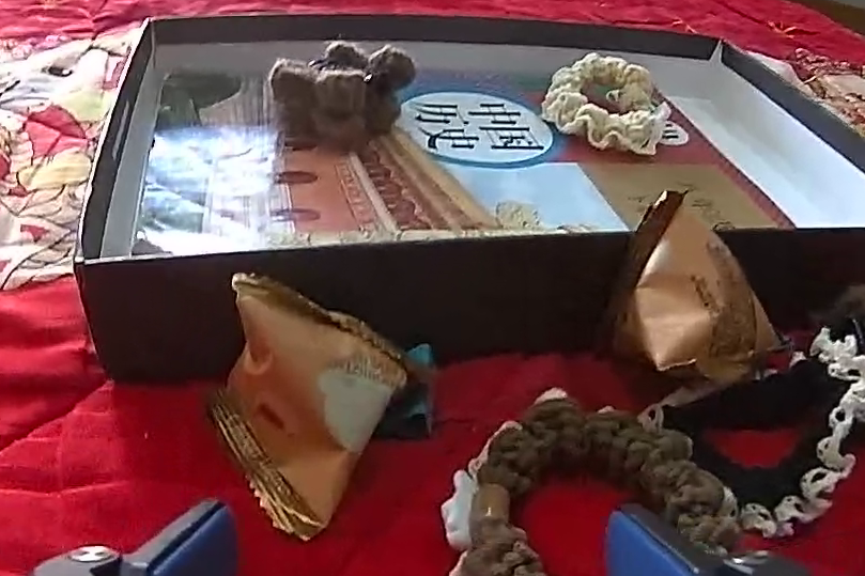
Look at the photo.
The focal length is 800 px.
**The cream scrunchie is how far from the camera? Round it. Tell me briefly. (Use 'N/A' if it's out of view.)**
The distance from the camera to the cream scrunchie is 37 cm.

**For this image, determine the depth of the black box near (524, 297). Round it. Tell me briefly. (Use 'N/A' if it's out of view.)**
Looking through the camera, the black box near (524, 297) is about 22 cm away.

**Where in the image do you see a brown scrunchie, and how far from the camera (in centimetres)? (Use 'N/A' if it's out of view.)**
(556, 522), 19 cm

